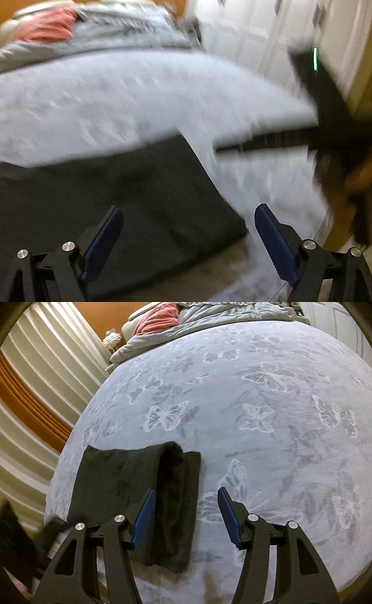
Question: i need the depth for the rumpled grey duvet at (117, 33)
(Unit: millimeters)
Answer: 1140 millimeters

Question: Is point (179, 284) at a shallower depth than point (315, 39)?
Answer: yes

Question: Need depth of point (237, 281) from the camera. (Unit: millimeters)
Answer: 158 millimeters

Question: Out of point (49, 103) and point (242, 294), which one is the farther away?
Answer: point (49, 103)

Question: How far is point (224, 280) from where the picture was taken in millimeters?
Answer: 159 millimeters

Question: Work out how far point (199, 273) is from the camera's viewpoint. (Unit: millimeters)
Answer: 162 millimeters

